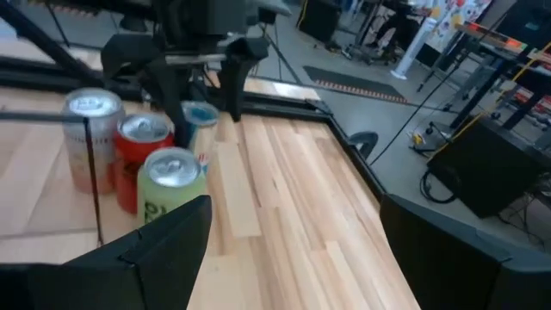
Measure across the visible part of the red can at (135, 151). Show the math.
Physical size ≈ 10.3 cm
Opposite edges: (116, 188), (156, 114)
Size in pixels = √((156 − 116)² + (188 − 114)²) = 84 px
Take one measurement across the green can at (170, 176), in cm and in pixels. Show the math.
Physical size ≈ 6.4 cm
Opposite edges: (138, 193), (198, 163)
Size in pixels = √((198 − 138)² + (193 − 163)²) = 67 px
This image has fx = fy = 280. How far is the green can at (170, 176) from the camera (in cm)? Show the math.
Distance from the camera = focal length × physical size / size in pixels = 280 × 6.4 / 67 = 26.7 cm
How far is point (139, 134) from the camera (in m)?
0.297
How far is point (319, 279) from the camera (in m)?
0.371
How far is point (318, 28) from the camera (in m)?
4.606
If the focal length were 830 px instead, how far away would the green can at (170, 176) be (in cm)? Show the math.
Distance from the camera = focal length × physical size / size in pixels = 830 × 6.4 / 67 = 79.3 cm
